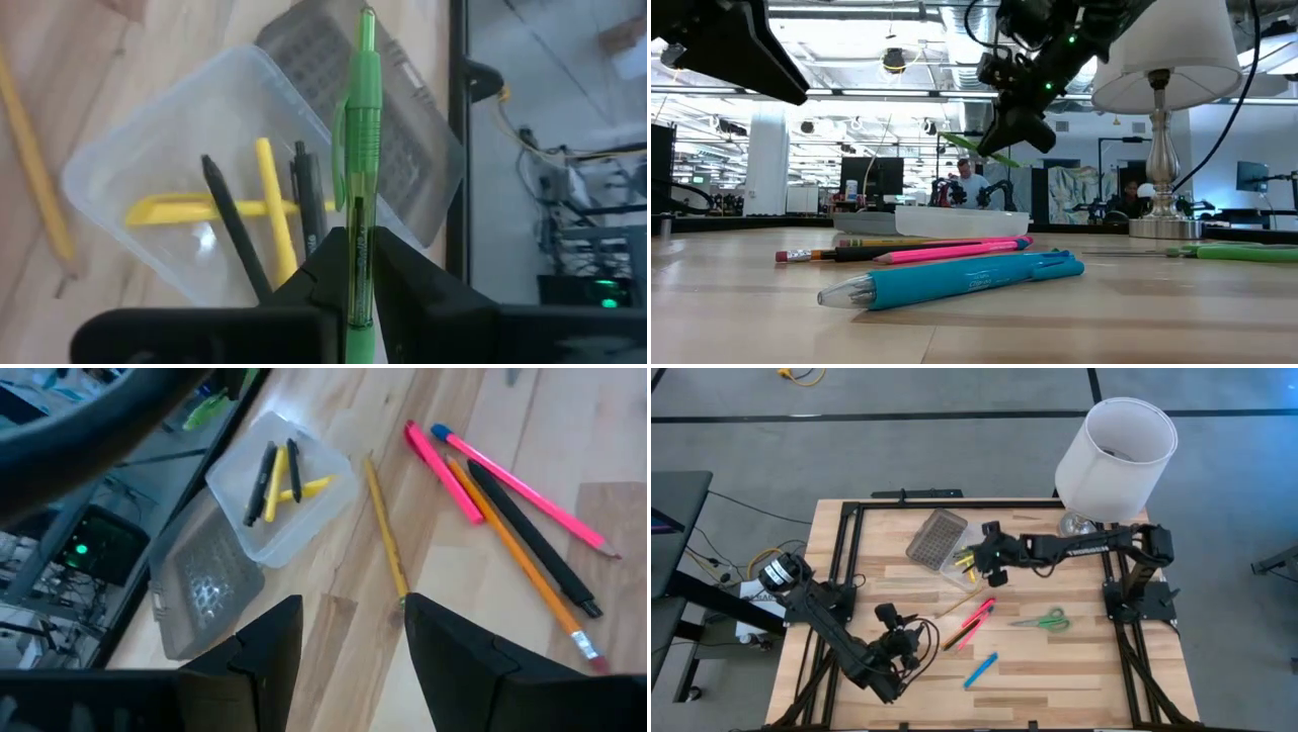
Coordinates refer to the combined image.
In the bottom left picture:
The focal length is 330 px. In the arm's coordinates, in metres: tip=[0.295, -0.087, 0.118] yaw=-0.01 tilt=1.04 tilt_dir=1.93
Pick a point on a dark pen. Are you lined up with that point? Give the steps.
Dark pen: pixel (531, 541)
Spot straight below the gripper: (452, 684)
Error right in the picture ≈ 0.068 m
Error up in the picture ≈ 0.078 m
Picture right, in the arm's axes = (cos(yaw), sin(yaw)) = (cos(-0.01), sin(-0.01)) = (1.000, -0.010)
Picture up, in the arm's axes = (-sin(yaw), cos(yaw)) = (0.010, 1.000)
Move = error right · picture right + error up · picture up = 0.068 · (1.000, -0.010) + 0.078 · (0.010, 1.000) = (0.069, 0.077) m
Target = tip + move = (0.295, -0.087) + (0.069, 0.077) = (0.364, -0.010) m
Length of the move = √(0.069² + 0.077²) = 0.103 m
Lined up (within 0.02 m)? 0.103 ≥ 0.02, so no
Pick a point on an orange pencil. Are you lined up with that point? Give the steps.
Orange pencil: pixel (522, 562)
Spot straight below the gripper: (452, 684)
Error right in the picture ≈ 0.059 m
Error up in the picture ≈ 0.066 m
Picture right, in the arm's axes = (cos(yaw), sin(yaw)) = (cos(-0.01), sin(-0.01)) = (1.000, -0.010)
Picture up, in the arm's axes = (-sin(yaw), cos(yaw)) = (0.010, 1.000)
Move = error right · picture right + error up · picture up = 0.059 · (1.000, -0.010) + 0.066 · (0.010, 1.000) = (0.060, 0.065) m
Target = tip + move = (0.295, -0.087) + (0.060, 0.065) = (0.355, -0.022) m
Length of the move = √(0.060² + 0.065²) = 0.088 m
Lined up (within 0.02 m)? 0.088 ≥ 0.02, so no
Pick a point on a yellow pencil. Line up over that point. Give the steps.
Yellow pencil: pixel (384, 534)
Spot straight below the gripper: (452, 684)
Error right in the picture ≈ -0.030 m
Error up in the picture ≈ 0.125 m
Picture right, in the arm's axes = (cos(yaw), sin(yaw)) = (cos(-0.01), sin(-0.01)) = (1.000, -0.010)
Picture up, in the arm's axes = (-sin(yaw), cos(yaw)) = (0.010, 1.000)
Move = error right · picture right + error up · picture up = -0.030 · (1.000, -0.010) + 0.125 · (0.010, 1.000) = (-0.029, 0.125) m
Target = tip + move = (0.295, -0.087) + (-0.029, 0.125) = (0.266, 0.038) m
Length of the move = √((-0.029)² + 0.125²) = 0.128 m
Lined up before moving (within 0.02 m)? 0.128 ≥ 0.02, so no
